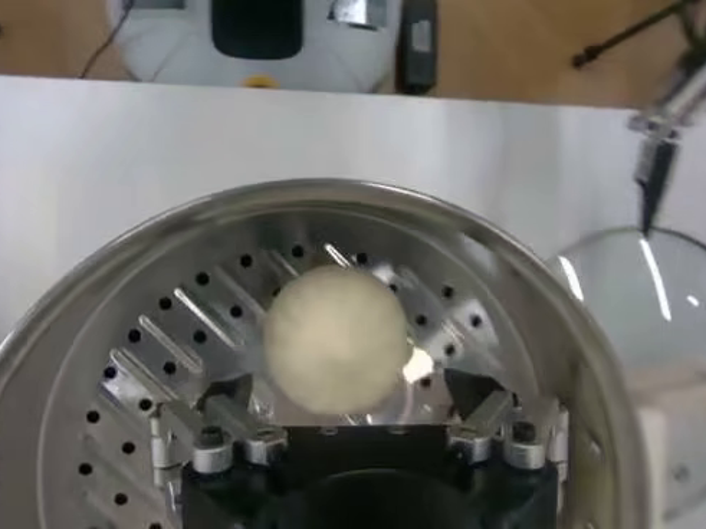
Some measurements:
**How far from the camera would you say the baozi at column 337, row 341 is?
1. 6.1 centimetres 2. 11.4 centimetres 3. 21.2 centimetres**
3

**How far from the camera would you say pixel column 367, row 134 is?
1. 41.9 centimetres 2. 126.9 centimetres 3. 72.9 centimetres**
1

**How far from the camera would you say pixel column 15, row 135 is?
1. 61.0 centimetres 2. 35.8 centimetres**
2

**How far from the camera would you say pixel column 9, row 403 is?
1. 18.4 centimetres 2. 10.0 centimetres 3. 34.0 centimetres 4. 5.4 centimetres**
1

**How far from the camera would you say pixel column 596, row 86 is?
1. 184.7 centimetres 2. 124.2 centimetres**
2

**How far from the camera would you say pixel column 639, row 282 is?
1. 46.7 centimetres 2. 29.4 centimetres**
1

